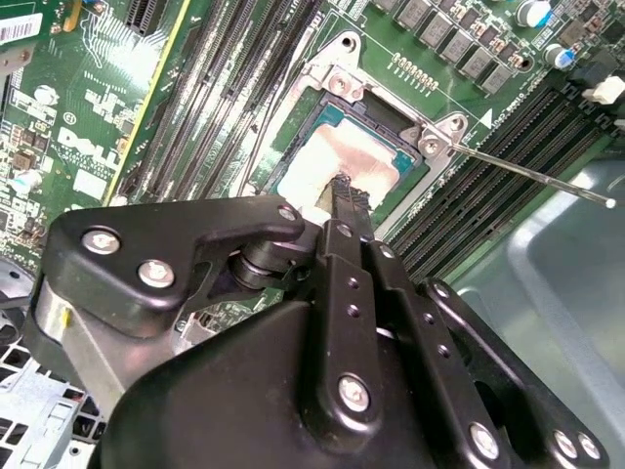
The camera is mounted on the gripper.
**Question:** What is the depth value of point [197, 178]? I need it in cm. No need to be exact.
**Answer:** 18 centimetres

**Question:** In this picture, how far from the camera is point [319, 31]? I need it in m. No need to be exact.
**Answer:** 0.14 metres

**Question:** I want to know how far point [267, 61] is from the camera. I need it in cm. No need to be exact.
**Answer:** 15 centimetres

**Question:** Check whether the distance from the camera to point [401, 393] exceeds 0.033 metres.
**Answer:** yes

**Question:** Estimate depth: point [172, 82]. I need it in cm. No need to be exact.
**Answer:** 14 centimetres

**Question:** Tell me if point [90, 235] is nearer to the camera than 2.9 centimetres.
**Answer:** no

